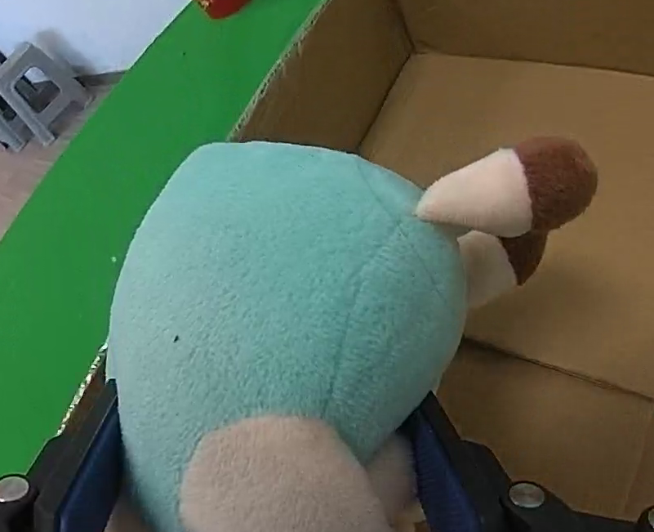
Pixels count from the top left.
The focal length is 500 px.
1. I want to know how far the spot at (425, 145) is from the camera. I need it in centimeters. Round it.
roughly 24 cm
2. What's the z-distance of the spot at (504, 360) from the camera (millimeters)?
roughly 176 mm
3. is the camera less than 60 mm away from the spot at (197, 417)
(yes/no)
no
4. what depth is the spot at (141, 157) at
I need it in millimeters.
roughly 372 mm
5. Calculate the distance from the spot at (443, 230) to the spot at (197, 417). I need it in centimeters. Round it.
roughly 6 cm
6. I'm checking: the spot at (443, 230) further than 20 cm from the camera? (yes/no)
no
